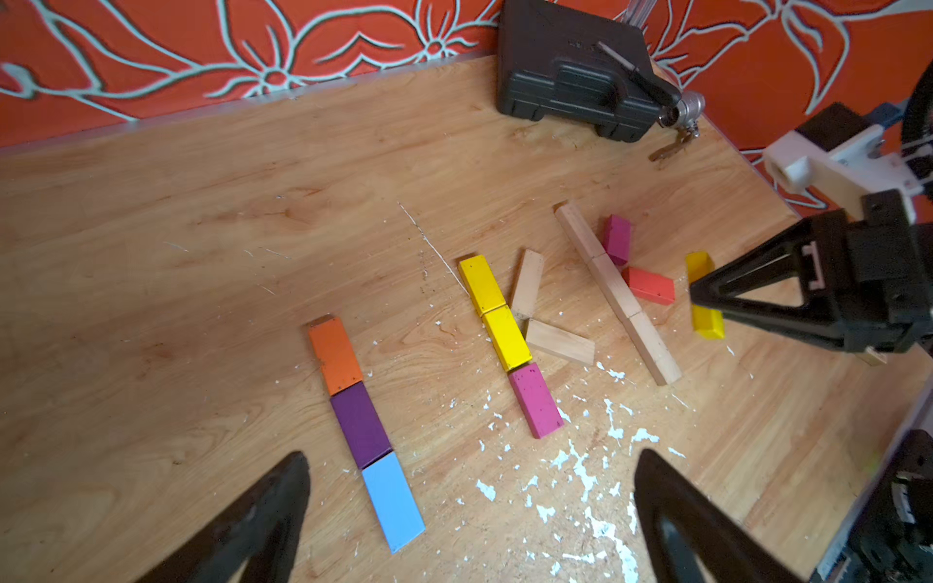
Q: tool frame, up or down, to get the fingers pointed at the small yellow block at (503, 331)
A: Down.
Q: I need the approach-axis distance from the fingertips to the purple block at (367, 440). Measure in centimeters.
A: 12.4 cm.
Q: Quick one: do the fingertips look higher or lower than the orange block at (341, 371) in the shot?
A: Lower.
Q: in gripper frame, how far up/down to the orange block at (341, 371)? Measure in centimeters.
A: Down: 10.8 cm.
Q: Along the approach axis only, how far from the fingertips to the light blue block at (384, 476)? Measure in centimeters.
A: 10.6 cm.
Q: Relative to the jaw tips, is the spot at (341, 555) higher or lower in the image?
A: Lower.
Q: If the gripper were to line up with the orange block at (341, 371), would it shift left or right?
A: Left.
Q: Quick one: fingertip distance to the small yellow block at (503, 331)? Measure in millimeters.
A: 241 mm.
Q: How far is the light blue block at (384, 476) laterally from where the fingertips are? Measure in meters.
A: Left: 0.071 m.
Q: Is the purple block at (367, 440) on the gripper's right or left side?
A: Left.
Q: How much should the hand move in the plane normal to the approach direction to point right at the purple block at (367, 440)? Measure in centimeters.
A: Left: 8.7 cm, down: 14.5 cm.
